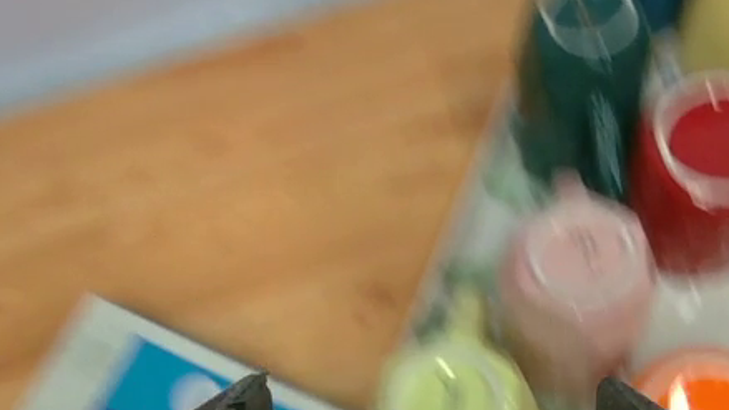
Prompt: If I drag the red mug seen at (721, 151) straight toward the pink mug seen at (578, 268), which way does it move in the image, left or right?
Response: left

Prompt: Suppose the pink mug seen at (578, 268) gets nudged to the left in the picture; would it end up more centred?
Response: yes

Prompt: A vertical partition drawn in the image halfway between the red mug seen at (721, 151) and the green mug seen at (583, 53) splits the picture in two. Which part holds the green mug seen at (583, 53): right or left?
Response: left

